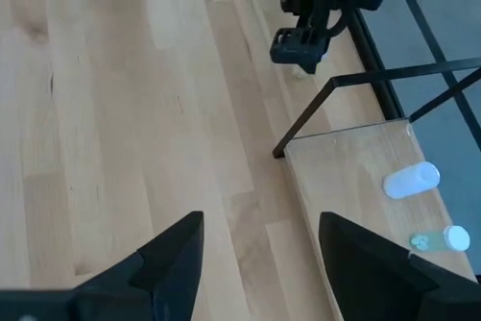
Before grasping the small bottle at (449, 239), does the gripper need to go left? (Y/N)
N

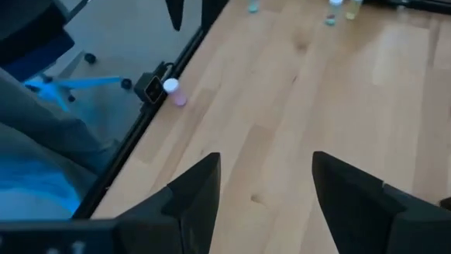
Before grasping the small whitish medicine bottle at (171, 84), does the gripper need to go left? (Y/N)
Y

